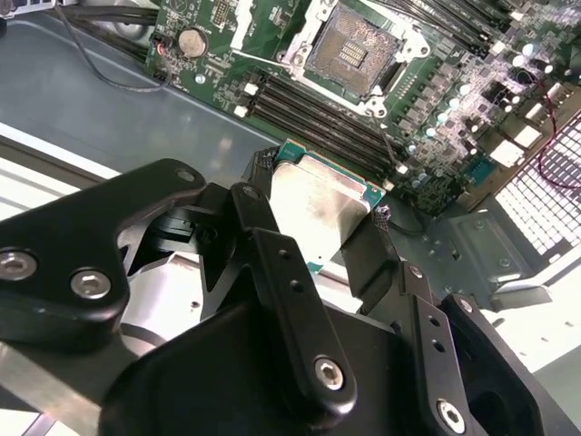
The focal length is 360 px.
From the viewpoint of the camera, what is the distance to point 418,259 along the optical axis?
28.7 centimetres

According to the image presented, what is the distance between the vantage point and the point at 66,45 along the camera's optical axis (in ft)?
0.871

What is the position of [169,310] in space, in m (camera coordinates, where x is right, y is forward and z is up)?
(-0.143, 0.427, -0.113)

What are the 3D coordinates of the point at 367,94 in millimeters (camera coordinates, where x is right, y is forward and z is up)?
(64, 294, 99)

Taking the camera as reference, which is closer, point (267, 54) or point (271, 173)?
point (271, 173)

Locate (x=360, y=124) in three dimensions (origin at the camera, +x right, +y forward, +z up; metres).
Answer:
(0.062, 0.309, 0.078)

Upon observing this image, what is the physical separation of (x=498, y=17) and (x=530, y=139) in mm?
96

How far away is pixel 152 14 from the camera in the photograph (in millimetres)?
276

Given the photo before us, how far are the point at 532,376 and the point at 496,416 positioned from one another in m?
0.014

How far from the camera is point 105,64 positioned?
0.275 meters

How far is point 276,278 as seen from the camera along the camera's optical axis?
0.080 meters

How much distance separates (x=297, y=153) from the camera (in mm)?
153

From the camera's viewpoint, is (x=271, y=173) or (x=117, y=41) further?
(x=117, y=41)

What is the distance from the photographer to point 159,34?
274mm

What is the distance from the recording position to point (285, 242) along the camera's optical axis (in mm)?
93

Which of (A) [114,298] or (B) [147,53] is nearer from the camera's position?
(A) [114,298]

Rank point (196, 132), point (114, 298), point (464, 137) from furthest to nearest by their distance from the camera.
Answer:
point (464, 137)
point (196, 132)
point (114, 298)

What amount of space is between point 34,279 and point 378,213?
0.126 metres

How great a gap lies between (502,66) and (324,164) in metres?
0.222

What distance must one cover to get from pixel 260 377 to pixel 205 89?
27.6 cm

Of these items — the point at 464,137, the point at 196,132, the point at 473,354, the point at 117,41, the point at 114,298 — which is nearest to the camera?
the point at 114,298

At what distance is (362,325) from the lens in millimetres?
90

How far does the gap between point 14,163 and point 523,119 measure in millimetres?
347
